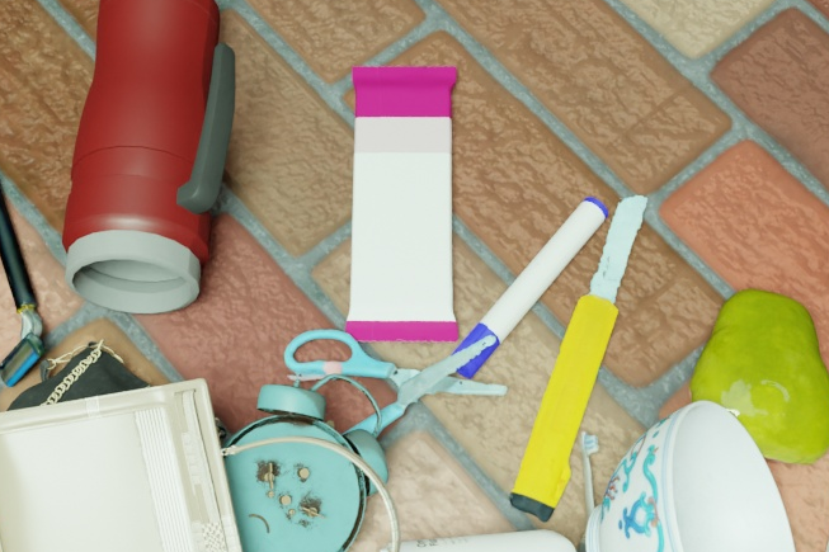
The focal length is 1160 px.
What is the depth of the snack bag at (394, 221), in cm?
73.7
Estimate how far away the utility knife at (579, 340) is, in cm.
70.7
